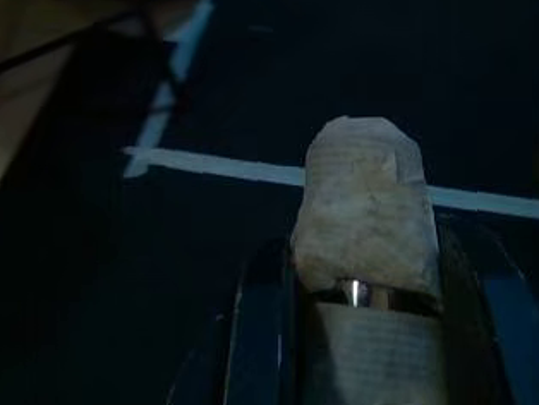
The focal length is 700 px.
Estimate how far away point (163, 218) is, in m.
1.00
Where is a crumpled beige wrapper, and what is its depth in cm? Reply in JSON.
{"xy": [363, 210], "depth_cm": 10.2}
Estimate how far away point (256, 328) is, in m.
0.08
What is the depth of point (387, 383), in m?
0.09
